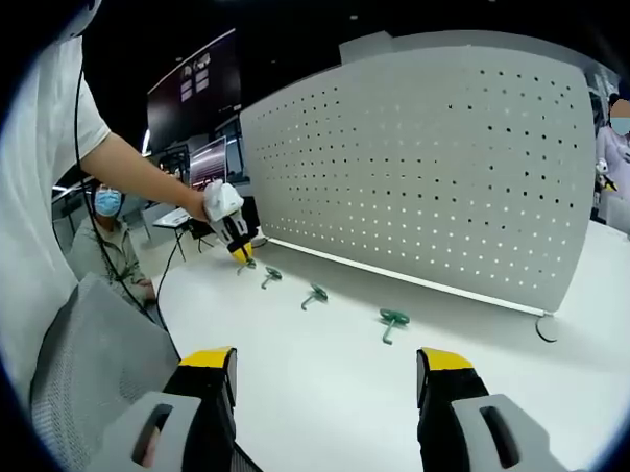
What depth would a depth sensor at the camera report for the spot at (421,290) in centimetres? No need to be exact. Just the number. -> 33
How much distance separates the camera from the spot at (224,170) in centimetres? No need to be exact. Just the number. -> 77
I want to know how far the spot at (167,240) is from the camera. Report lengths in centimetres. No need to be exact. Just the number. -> 332
